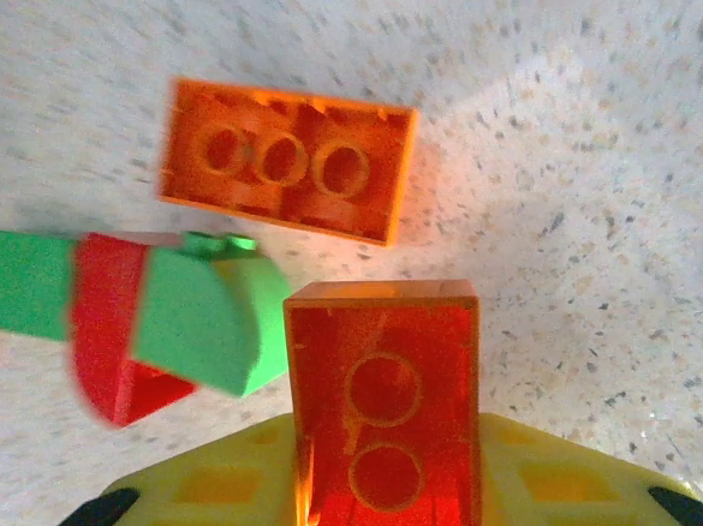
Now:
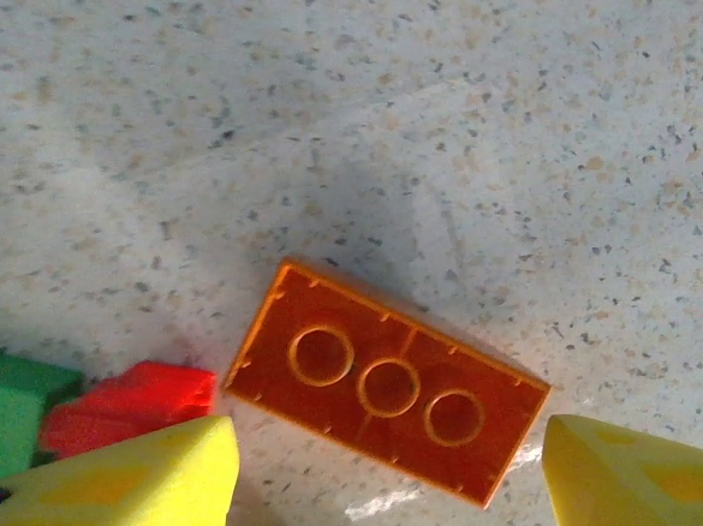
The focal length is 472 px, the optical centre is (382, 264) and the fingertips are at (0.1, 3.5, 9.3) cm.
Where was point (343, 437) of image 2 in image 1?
[248, 212]
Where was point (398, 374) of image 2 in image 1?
[288, 146]
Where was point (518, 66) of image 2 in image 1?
out of view
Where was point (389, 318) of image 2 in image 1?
[270, 101]
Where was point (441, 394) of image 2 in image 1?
[327, 153]
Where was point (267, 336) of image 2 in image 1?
[180, 146]
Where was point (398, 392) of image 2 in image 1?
[289, 161]
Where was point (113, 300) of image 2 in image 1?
[121, 178]
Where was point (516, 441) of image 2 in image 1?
[398, 173]
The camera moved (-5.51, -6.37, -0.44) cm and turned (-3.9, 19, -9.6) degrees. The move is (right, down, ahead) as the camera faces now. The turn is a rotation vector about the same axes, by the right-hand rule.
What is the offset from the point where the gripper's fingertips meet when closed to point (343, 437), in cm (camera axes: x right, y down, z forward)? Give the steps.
Match in image 1: (248, 212)
Lens distortion: small
Without the rotation = (248, 212) rotated by (3.9, -19, 9.6) degrees = (67, 127)
Shift in y = 127 - 437 = -310 px
Pixels from centre = 127 - 264 = -137 px
Depth = (focal length · move down - pixels from centre · move ahead) / shift = (472 · (-6.37) - (-137) · (-0.44)) / (-310) = (-3006.64 - 60.28) / (-310) = -3066.92 / (-310) = 9.9 cm
Right of the camera = (x - centre x) · depth / focal length = (343 - 382) · 9.9 / 472 = -0.8 cm
Down from the camera = (y - centre y) · depth / focal length = (437 - 264) · 9.9 / 472 = 3.6 cm
Offset = (right, down, depth) - fingertips = (-0.8, 3.6, 9.9) - (0.1, 3.5, 9.3) = (-0.9, 0.1, 0.6) cm
Is that point where the fingertips would close? yes
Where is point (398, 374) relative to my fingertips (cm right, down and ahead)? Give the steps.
Match in image 1: (288, 146)
Lens distortion: small
Without the rotation = (288, 146) rotated by (3.9, -19, 9.6) degrees = (132, 63)
Shift in y = 63 - 374 = -311 px
Pixels from centre = 63 - 264 = -201 px
Depth = (focal length · move down - pixels from centre · move ahead) / shift = (472 · (-6.37) - (-201) · (-0.44)) / (-311) = (-3006.64 - 88.44) / (-311) = -3095.08 / (-311) = 10.0 cm
Right of the camera = (x - centre x) · depth / focal length = (398 - 382) · 10.0 / 472 = 0.3 cm
Down from the camera = (y - centre y) · depth / focal length = (374 - 264) · 10.0 / 472 = 2.3 cm
Offset = (right, down, depth) - fingertips = (0.3, 2.3, 10.0) - (0.1, 3.5, 9.3) = (0.2, -1.2, 0.7) cm
Is that point where the fingertips would close? maybe
